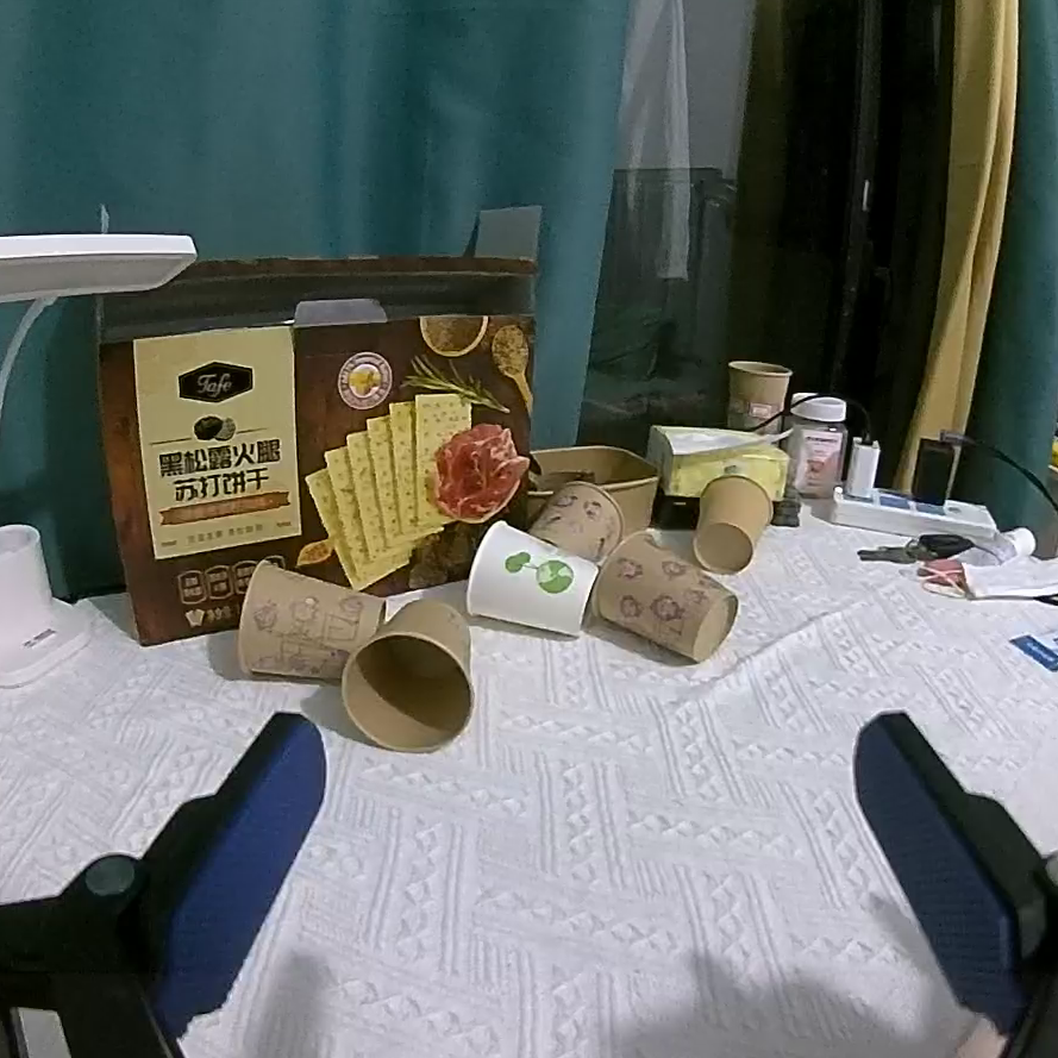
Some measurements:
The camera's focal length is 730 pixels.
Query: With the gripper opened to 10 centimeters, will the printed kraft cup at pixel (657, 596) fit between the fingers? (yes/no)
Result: yes
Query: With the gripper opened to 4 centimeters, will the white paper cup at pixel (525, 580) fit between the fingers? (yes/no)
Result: no
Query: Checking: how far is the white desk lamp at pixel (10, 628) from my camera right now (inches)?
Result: 15.5 inches
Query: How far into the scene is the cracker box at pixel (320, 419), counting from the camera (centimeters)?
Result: 48.1 centimeters
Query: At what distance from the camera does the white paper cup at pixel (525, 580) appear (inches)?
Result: 19.8 inches
